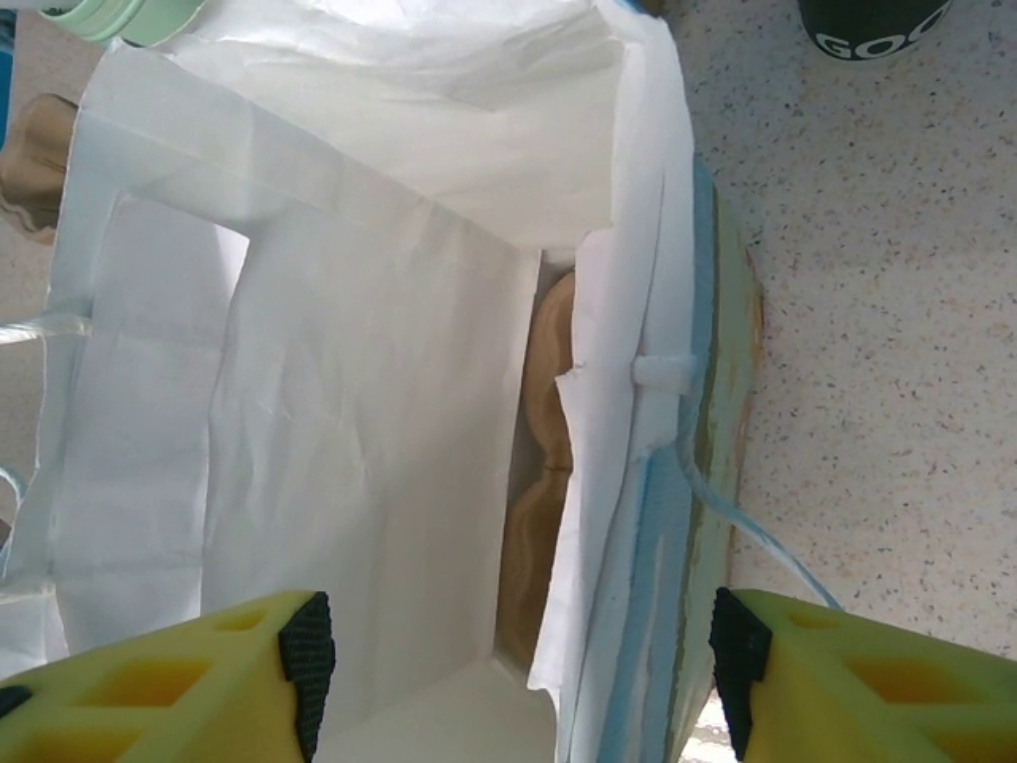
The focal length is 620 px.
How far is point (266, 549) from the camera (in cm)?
20.6
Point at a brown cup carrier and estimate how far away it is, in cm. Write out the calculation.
Location: (534, 517)
Edge pixels: (518, 667), (564, 277)
Span in the image = sqrt((564 - 518)^2 + (667 - 277)^2) = 393 px
True span ≈ 21.2 cm
Distance = focal length * true span / span in the image = 620 * 21.2 / 393 = 33.4 cm
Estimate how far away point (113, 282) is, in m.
0.157
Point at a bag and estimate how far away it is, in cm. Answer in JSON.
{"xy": [326, 194], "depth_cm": 20.3}
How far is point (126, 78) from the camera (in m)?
0.144
